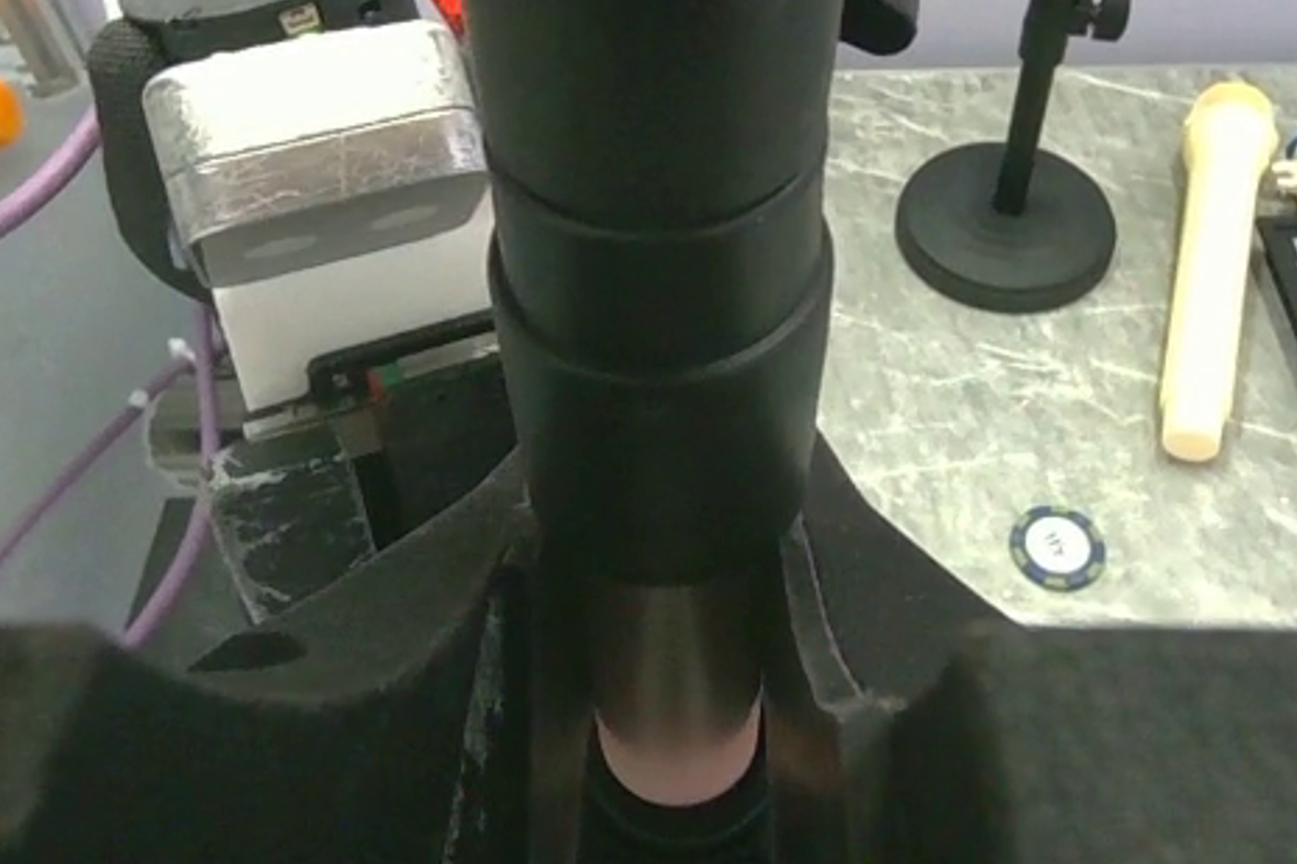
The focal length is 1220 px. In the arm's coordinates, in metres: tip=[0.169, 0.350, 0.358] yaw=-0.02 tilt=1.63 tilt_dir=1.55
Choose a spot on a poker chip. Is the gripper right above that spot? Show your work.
Poker chip: pixel (1058, 541)
Going straight down, the gripper lands: below the image
Error right in the image ≈ 0.140 m
Error up in the image ≈ 0.191 m
Image right, in the arm's axes = (cos(yaw), sin(yaw)) = (cos(-0.02), sin(-0.02)) = (1.000, -0.020)
Image up, in the arm's axes = (-sin(yaw), cos(yaw)) = (0.020, 1.000)
Move = error right × image right + error up × image up = 0.140 × (1.000, -0.020) + 0.191 × (0.020, 1.000) = (0.144, 0.188) m
Goal = tip + move = (0.169, 0.350) + (0.144, 0.188) = (0.313, 0.538) m
Length of the move = √(0.144² + 0.188²) = 0.237 m
Lined up (within 0.02 m)? 0.237 ≥ 0.02, so no
